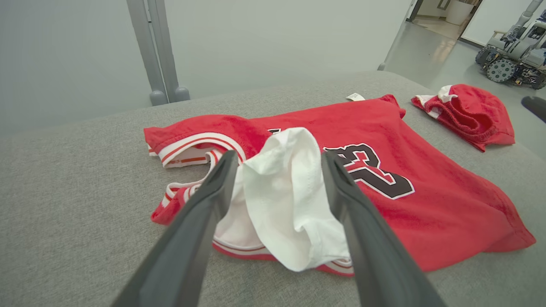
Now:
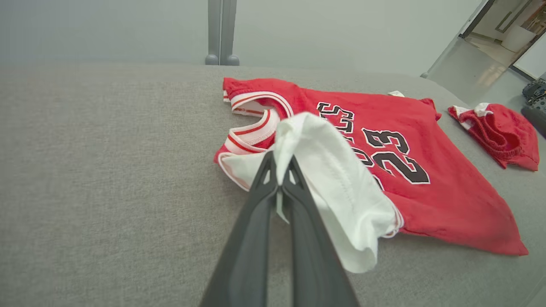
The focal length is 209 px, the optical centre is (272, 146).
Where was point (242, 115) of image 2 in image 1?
[176, 168]
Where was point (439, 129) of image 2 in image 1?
[407, 127]
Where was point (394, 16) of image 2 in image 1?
[338, 16]
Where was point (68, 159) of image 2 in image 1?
out of view
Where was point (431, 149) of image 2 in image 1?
[403, 154]
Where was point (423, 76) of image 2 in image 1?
[380, 68]
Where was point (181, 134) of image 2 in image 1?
[93, 217]
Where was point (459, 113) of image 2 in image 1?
[423, 102]
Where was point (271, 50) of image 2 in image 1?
[221, 74]
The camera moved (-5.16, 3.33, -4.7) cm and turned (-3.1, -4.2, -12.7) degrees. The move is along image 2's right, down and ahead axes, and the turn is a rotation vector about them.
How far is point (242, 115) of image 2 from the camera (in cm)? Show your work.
Same point in image 1: (176, 168)
Lens distortion: small
Without the rotation = (176, 168) rotated by (3.1, 4.2, 12.7) degrees = (193, 137)
Parallax in x = 193 − 242 = -49 px
Pixels from centre = 193 − 272 = -79 px
Depth = (focal length × move right − pixels from centre × move ahead) ÷ parallax = (209 × (-5.16) − (-79) × (-4.7)) ÷ (-49) = (-1078.44 − 371.3) ÷ (-49) = -1449.74 ÷ (-49) = 29.6 cm
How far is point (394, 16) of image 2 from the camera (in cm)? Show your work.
Same point in image 1: (338, 16)
Lens distortion: small
Without the rotation = (338, 16) rotated by (3.1, 4.2, 12.7) degrees = (388, 16)
Parallax in x = 388 − 394 = -6 px, too small to triangulate
Estimated depth ≈ 73.3 cm
